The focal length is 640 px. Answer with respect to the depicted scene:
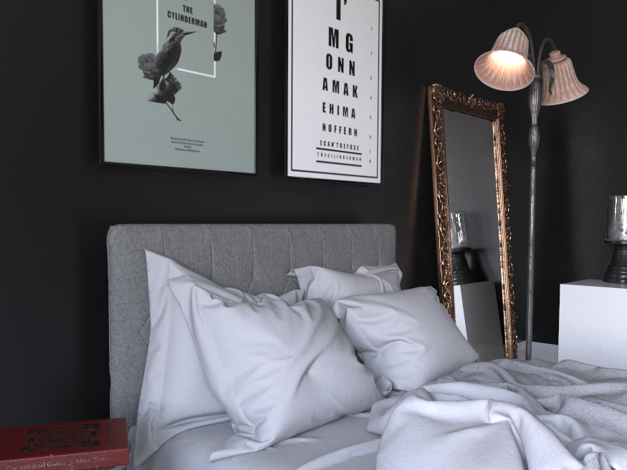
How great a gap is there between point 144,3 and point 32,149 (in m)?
0.73

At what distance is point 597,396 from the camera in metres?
2.20

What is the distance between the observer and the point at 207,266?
259cm

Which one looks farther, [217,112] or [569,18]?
[569,18]

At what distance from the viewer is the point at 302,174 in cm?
317

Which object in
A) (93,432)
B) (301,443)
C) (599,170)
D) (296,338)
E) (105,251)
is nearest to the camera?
(93,432)

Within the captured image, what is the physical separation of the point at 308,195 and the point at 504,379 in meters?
1.39

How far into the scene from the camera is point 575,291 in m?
4.35

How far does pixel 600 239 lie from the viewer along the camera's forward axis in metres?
4.87

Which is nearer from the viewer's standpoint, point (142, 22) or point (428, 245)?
point (142, 22)

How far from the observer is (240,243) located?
273cm

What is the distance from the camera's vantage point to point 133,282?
2.35 m

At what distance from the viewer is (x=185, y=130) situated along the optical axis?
2.65 meters

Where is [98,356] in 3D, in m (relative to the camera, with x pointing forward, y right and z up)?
(2.43, -0.83, -0.47)

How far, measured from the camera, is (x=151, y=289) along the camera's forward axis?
2348mm

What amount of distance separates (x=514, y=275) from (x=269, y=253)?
2.89 meters

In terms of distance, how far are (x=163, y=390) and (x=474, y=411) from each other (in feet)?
3.56

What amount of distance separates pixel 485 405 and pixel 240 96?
174cm

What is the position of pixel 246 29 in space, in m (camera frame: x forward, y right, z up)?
(2.89, -0.30, 0.93)

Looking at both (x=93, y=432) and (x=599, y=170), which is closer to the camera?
(x=93, y=432)

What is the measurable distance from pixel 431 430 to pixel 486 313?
284cm

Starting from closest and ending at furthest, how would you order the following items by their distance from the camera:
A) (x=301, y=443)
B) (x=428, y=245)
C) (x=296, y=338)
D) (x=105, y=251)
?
(x=301, y=443), (x=296, y=338), (x=105, y=251), (x=428, y=245)

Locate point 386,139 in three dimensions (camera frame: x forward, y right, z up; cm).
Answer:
(378, 43, 56)
